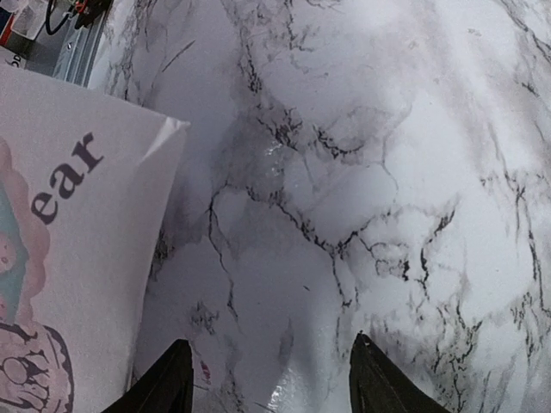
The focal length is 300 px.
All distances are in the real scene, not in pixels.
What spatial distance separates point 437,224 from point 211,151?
0.10 meters

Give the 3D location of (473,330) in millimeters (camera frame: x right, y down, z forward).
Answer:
(69, 43, 78)

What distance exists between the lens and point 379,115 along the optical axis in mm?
103

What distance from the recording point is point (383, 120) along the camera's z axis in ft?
0.34

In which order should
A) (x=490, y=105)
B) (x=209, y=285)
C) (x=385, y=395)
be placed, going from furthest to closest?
(x=209, y=285) → (x=490, y=105) → (x=385, y=395)

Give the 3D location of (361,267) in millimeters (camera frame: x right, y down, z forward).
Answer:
(33, 22, 100)

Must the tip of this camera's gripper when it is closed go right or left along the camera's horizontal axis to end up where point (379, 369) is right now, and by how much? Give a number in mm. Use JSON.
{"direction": "right", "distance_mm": 30}

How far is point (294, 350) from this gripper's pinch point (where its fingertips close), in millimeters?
17

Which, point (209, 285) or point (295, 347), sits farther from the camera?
point (209, 285)

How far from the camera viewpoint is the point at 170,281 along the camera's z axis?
0.14 metres

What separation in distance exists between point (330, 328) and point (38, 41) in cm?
68.9

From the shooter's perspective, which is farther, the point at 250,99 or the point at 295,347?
the point at 250,99

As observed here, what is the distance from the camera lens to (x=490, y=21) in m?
0.08

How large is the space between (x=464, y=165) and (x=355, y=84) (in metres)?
0.05

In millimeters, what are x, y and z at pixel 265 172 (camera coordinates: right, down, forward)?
(-1, -13, 122)

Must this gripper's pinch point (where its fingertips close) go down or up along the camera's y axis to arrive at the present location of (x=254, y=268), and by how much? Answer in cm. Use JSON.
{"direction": "up", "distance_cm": 2.6}

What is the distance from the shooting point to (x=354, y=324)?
0.10 metres

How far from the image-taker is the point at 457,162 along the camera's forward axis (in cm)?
8.8

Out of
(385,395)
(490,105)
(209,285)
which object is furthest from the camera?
(209,285)

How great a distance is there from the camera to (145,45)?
0.602 ft

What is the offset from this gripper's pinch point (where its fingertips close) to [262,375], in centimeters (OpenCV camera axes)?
(-0.4, 2.0, 1.8)

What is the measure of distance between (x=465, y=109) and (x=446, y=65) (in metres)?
0.02

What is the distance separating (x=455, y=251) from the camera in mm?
85

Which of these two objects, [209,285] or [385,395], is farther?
[209,285]

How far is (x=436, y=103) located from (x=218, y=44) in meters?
0.12

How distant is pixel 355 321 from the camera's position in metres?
0.10

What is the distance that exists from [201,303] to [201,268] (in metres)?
0.02
